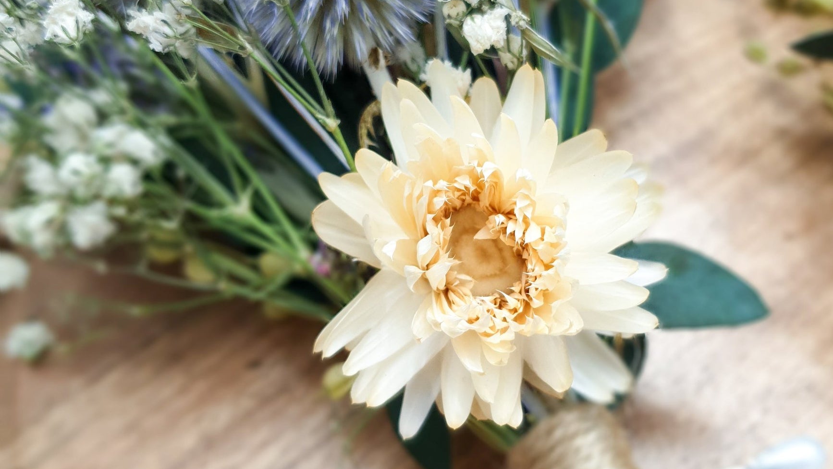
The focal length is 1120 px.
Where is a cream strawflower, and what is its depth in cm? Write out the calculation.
Pixel: (486, 256)
Endpoints: (478, 416), (492, 82)
Size in pixels = √((492 − 478)² + (416 − 82)²) = 334 px
True size ≈ 3.4 cm
Distance from the camera = focal length × true size ÷ size in pixels = 1120 × 3.4 ÷ 334 = 11.4 cm
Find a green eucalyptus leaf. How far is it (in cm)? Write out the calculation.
Pixel: (695, 289)
Endpoints: (617, 250), (763, 317)
Size in pixels = √((763 − 617)² + (317 − 250)²) = 161 px
True size ≈ 2.1 cm
Distance from the camera = focal length × true size ÷ size in pixels = 1120 × 2.1 ÷ 161 = 14.6 cm
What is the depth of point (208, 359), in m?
0.168
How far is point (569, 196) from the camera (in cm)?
11.5
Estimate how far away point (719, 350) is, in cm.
16.6
